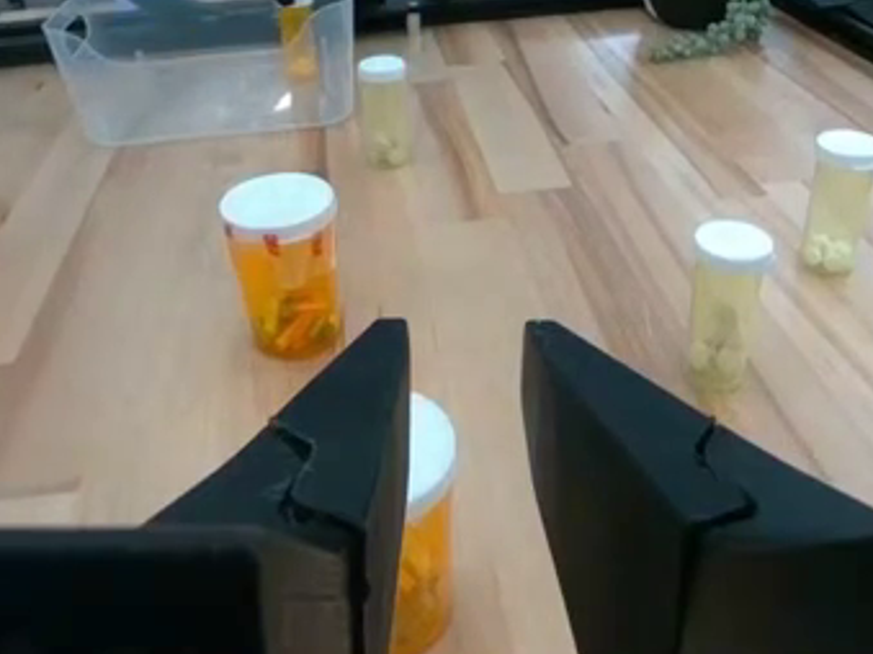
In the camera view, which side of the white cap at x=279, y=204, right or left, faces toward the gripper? Right.
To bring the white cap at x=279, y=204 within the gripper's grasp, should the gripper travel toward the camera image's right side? No.
